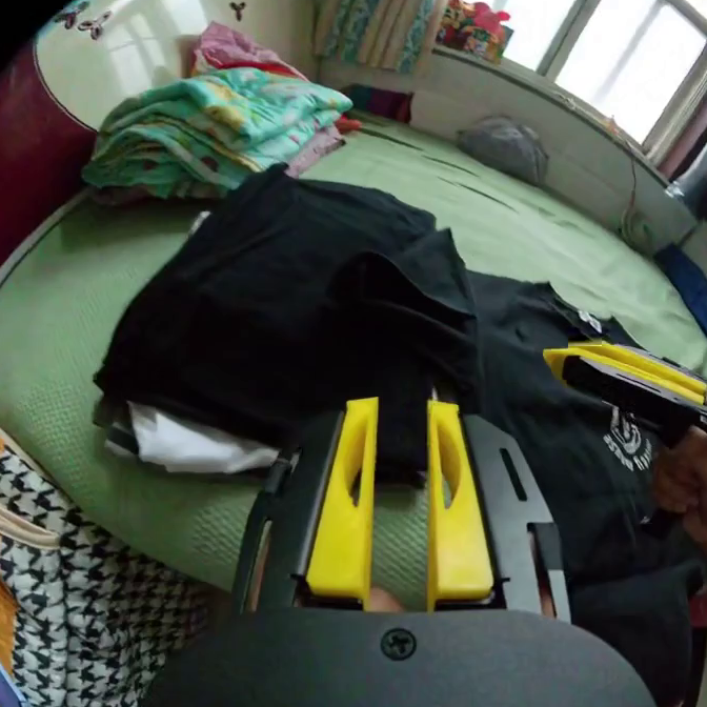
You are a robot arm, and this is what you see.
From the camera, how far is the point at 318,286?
It's about 371mm away.
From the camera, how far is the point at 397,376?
It's about 343mm away.
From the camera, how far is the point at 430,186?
It's about 918mm away.
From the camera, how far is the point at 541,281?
It's about 642mm away.
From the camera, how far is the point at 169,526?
It's about 263mm away.
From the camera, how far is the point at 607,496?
It's about 320mm away.
